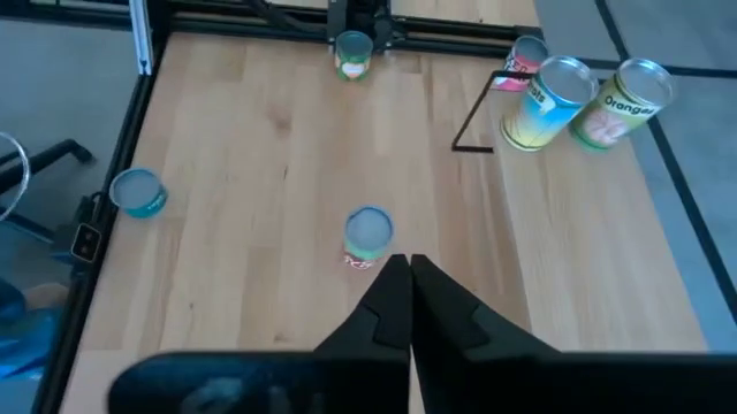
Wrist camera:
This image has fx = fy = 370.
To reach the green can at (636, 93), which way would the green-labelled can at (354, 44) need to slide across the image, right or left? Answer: Right
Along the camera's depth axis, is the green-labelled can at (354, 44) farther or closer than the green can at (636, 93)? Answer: Farther
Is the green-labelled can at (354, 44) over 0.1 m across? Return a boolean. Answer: False
